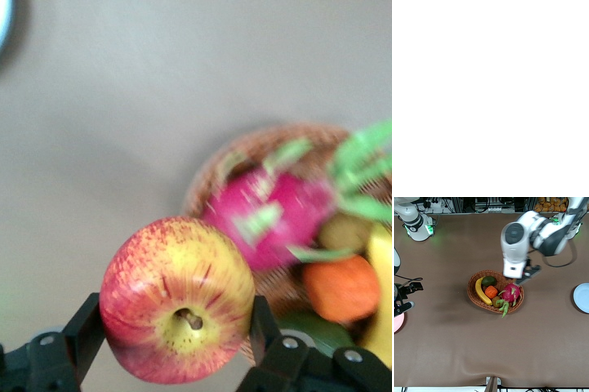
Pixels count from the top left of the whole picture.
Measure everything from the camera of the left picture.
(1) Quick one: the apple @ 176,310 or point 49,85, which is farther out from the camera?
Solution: point 49,85
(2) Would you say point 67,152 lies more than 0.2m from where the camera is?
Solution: yep
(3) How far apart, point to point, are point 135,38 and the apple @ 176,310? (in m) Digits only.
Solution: 0.355
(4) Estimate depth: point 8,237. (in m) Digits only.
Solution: 0.458
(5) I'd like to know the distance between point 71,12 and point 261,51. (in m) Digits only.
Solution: 0.241
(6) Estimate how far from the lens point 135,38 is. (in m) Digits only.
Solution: 0.384
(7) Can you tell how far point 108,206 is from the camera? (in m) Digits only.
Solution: 0.422
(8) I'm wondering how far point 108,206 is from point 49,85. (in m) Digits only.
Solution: 0.174
